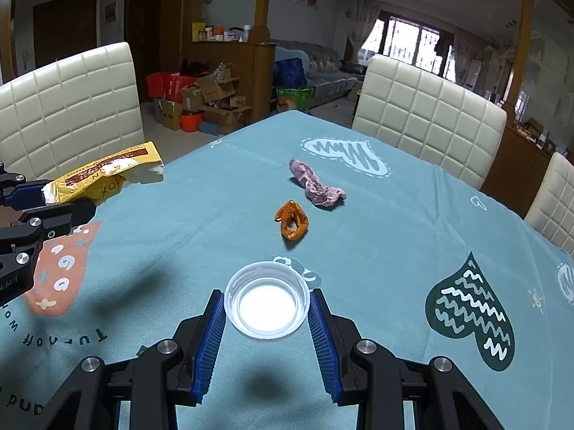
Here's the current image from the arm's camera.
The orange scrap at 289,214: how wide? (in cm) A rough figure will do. 3
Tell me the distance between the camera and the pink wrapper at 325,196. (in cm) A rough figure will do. 31
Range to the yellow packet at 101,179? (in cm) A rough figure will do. 13
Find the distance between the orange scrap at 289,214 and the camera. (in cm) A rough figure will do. 28
